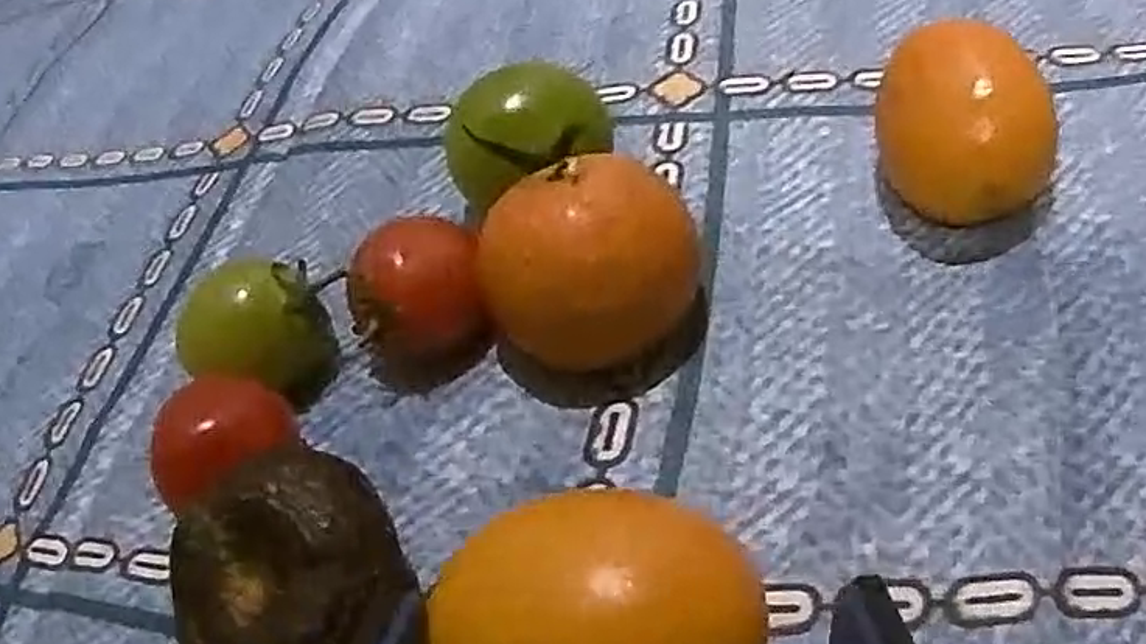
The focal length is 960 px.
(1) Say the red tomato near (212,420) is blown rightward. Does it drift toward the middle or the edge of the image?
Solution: the middle
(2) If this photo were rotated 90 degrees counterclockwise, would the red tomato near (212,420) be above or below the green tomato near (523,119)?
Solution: below
